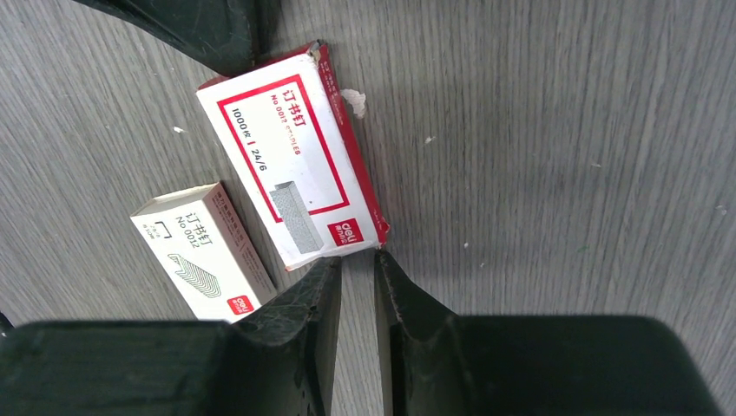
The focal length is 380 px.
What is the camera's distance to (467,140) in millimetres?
123

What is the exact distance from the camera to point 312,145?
111mm

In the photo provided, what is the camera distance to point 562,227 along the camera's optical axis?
13.6 cm

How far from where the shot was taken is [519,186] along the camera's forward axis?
0.130 m

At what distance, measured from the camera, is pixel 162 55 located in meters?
0.118

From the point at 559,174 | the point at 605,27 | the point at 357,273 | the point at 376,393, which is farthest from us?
the point at 376,393

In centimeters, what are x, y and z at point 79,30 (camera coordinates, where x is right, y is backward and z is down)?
(-8.9, -11.6, -5.7)

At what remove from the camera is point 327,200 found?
0.392 ft

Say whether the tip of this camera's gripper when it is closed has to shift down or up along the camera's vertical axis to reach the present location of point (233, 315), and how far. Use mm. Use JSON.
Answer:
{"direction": "down", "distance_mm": 23}

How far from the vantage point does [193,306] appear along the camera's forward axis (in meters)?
0.149

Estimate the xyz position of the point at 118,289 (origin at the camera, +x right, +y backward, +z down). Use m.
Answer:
(-0.113, -0.172, 0.036)

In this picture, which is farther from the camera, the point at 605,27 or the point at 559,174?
the point at 559,174

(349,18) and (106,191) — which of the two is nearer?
(349,18)

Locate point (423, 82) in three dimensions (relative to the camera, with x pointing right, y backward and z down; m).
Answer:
(0.018, -0.115, -0.040)

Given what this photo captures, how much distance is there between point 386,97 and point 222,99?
0.049m

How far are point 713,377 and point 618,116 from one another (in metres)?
0.141

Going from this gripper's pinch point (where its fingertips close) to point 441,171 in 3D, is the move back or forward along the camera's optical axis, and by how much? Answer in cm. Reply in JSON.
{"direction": "back", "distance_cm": 2.0}

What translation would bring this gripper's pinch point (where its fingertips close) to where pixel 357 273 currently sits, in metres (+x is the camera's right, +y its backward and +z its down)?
(0.000, -0.006, 0.007)

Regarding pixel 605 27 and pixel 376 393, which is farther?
pixel 376 393

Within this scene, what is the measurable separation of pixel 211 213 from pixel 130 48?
5.7 cm

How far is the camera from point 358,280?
0.157 metres

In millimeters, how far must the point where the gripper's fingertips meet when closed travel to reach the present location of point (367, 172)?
37

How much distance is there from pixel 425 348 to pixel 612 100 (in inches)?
4.33

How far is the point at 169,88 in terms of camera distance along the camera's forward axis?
123mm

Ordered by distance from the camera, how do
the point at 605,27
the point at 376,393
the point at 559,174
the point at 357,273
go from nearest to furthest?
1. the point at 605,27
2. the point at 559,174
3. the point at 357,273
4. the point at 376,393

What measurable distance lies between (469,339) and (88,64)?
145mm

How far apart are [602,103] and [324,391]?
115 millimetres
